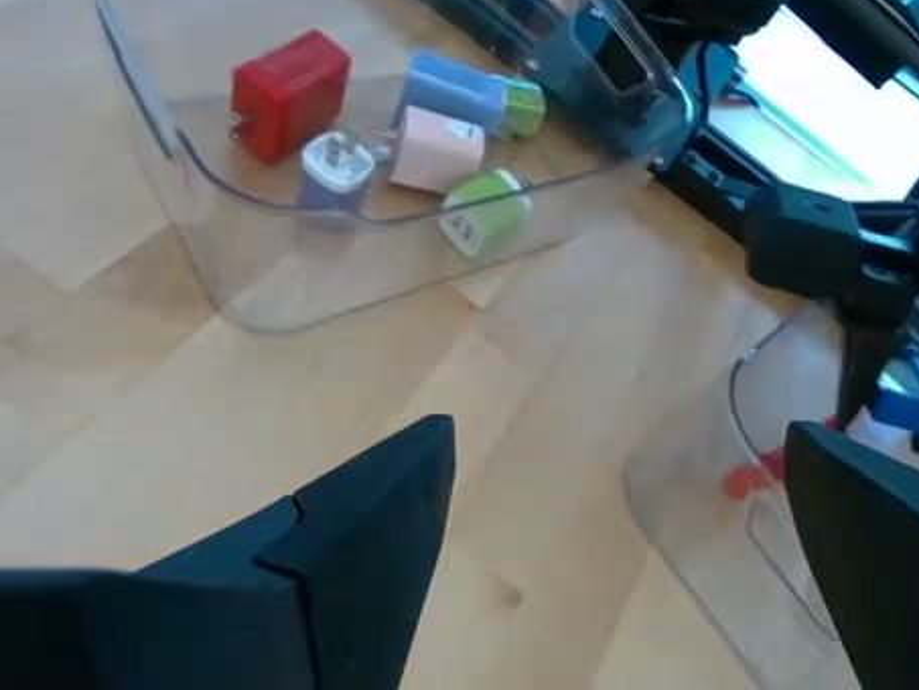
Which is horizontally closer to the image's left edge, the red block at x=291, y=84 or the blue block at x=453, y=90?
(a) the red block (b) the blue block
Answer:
(a)
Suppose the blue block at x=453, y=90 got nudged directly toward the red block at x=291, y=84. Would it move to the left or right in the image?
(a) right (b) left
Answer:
(b)
